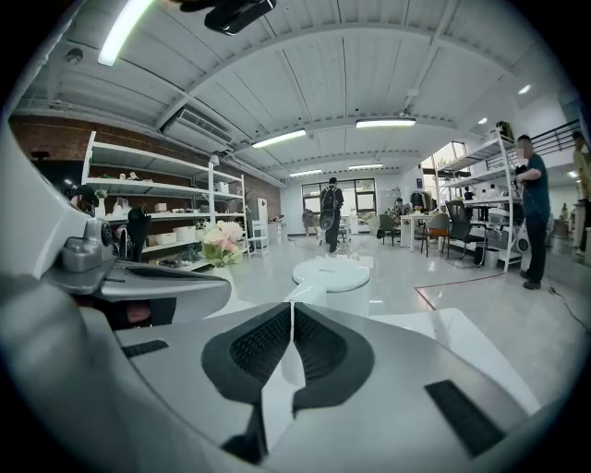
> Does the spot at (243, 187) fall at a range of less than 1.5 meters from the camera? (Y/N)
N
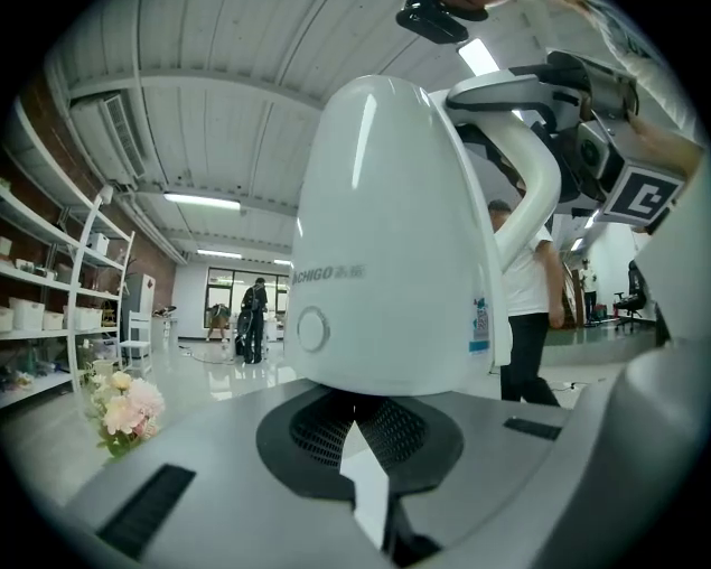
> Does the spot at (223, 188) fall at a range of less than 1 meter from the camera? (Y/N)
N
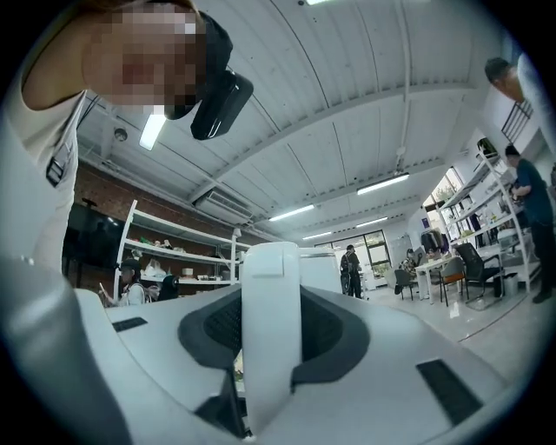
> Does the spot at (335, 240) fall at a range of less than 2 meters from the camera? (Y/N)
N
